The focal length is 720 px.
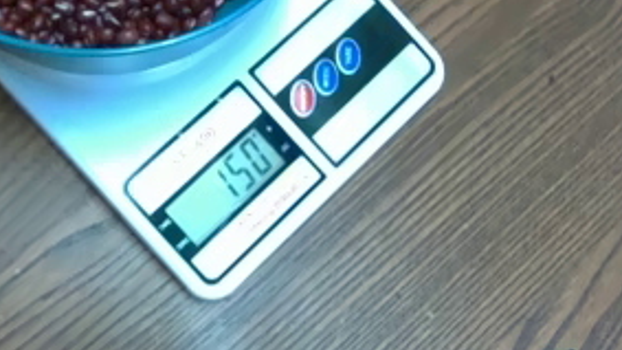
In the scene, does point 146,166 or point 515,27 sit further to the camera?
point 515,27

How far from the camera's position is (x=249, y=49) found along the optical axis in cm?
30.3

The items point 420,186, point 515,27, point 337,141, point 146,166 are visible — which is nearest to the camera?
point 146,166

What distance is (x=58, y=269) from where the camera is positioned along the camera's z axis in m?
0.286

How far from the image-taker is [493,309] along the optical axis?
1.070ft

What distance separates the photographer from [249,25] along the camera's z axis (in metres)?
0.305

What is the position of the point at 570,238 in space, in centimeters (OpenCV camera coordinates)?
(11.3, 2.8, 34.1)

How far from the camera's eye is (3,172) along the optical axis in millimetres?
289

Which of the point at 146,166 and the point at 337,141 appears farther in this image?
the point at 337,141

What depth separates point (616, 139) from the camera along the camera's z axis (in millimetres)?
358

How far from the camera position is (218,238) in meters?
0.289

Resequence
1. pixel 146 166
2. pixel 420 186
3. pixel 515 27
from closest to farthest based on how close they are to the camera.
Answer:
1. pixel 146 166
2. pixel 420 186
3. pixel 515 27

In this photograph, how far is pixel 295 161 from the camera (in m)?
0.303

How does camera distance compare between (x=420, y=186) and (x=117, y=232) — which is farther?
(x=420, y=186)

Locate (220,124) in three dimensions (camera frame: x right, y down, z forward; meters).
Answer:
(-0.038, -0.021, 0.295)

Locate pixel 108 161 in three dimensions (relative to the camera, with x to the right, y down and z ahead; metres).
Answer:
(-0.082, -0.005, 0.281)

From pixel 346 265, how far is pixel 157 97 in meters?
0.108

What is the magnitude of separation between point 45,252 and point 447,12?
217 mm

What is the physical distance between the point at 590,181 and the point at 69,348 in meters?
0.244

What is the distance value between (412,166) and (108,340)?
0.502ft

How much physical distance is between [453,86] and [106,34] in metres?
0.166

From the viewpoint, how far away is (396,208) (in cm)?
32.6

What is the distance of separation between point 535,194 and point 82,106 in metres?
0.205
